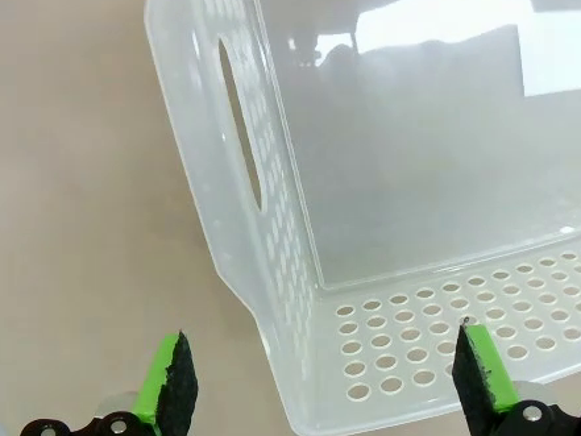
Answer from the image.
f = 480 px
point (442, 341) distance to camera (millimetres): 171
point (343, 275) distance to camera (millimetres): 214
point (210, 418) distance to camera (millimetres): 252
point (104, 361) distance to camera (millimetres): 238
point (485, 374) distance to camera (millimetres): 108
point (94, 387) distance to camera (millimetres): 247
